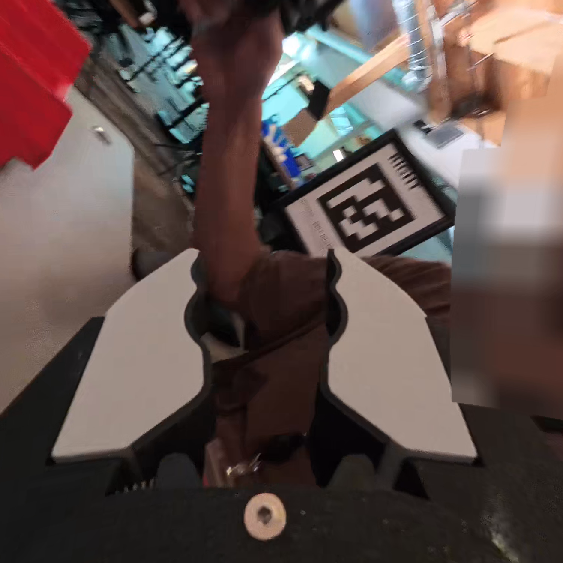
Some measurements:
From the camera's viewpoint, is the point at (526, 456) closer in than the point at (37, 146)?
Yes.
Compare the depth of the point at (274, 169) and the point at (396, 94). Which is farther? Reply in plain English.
The point at (396, 94).
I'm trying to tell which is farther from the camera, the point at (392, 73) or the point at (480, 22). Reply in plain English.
Farther: the point at (392, 73)
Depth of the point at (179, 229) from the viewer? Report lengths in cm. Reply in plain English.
It's 250 centimetres away.
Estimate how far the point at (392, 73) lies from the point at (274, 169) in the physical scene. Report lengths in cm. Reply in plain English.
Approximately 298 centimetres.
